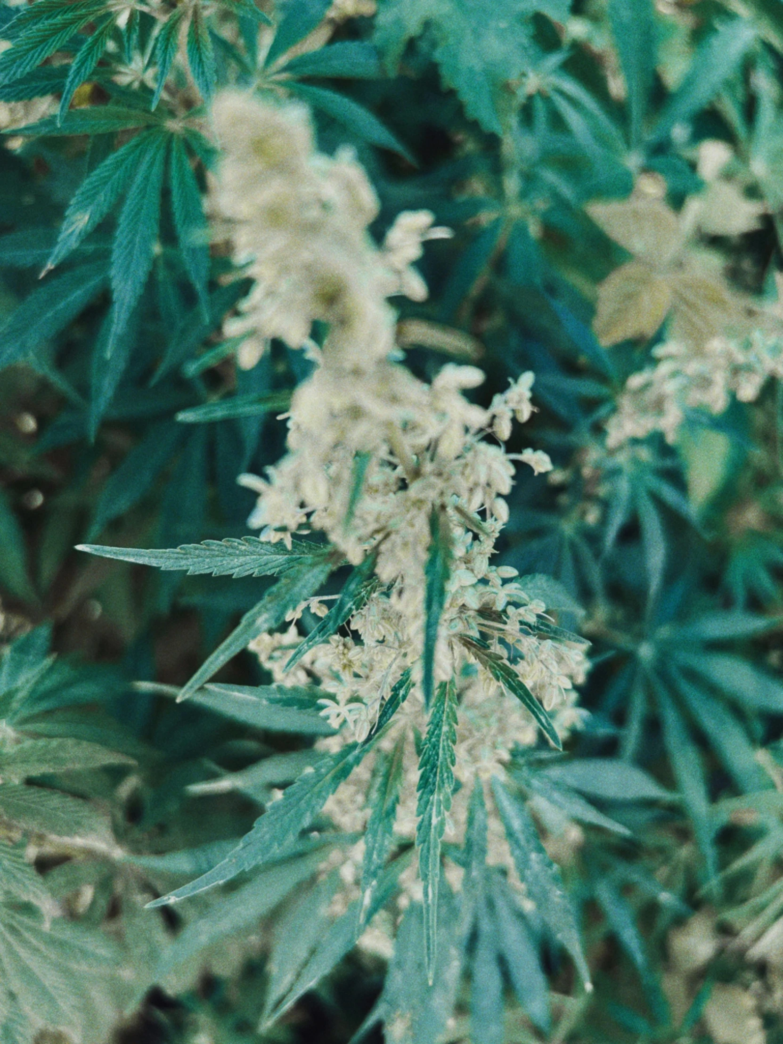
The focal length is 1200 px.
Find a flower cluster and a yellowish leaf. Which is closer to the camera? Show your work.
Flower cluster: pixel (385, 471), depth ≈ 19.8 cm
Yellowish leaf: pixel (640, 228), depth ≈ 32.7 cm
Depths: 19.8 < 32.7
Closer to the camera: flower cluster
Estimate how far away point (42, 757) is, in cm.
26.8
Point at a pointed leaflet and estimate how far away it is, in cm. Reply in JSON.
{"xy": [434, 806], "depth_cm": 20.1}
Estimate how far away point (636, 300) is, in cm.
31.5
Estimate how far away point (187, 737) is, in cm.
39.0
